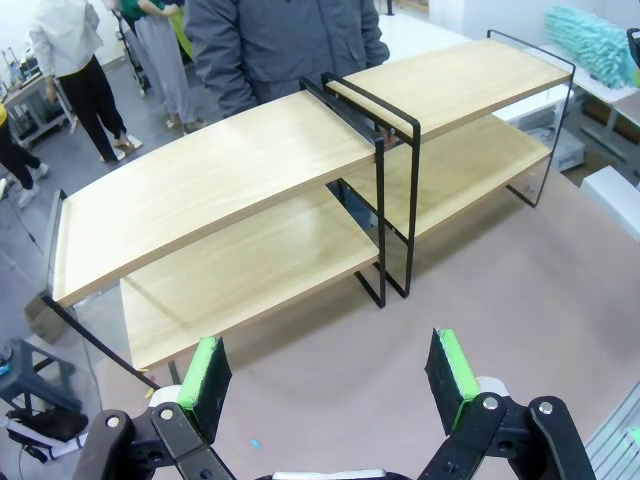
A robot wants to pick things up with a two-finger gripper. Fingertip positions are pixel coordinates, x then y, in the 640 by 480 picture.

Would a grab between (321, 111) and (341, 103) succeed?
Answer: Yes

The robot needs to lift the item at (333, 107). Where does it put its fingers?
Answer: [[316, 111], [346, 102]]

